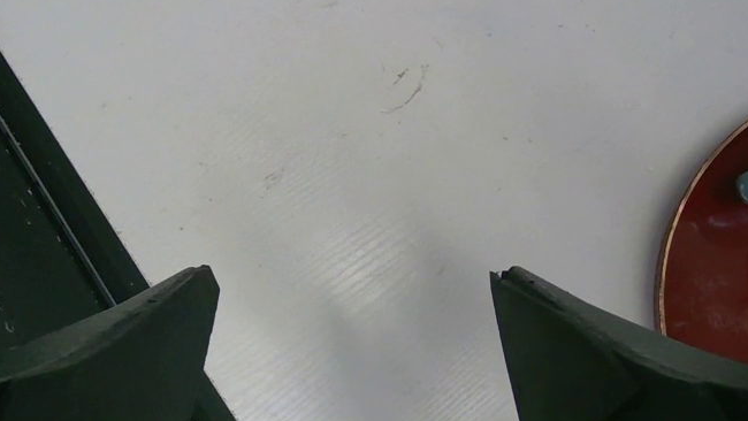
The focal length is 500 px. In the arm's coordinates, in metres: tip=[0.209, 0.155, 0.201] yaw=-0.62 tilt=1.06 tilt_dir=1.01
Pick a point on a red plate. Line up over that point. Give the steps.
Red plate: at (743, 274)
Spot straight below the gripper: (384, 294)
Offset right in the picture ≈ 0.226 m
Offset up in the picture ≈ 0.012 m
Picture right, in the arm's axes = (cos(yaw), sin(yaw)) = (cos(-0.62), sin(-0.62)) = (0.814, -0.581)
Picture up, in the arm's axes = (-sin(yaw), cos(yaw)) = (0.581, 0.814)
Move = offset right × picture right + offset up × picture up = 0.226 × (0.814, -0.581) + 0.012 × (0.581, 0.814) = (0.191, -0.122) m
New position = tip + move = (0.209, 0.155) + (0.191, -0.122) = (0.400, 0.033) m
Length of the move = √(0.191² + (-0.122)²) = 0.227 m
Already lined up (within 0.02 m)? 0.227 ≥ 0.02, so no
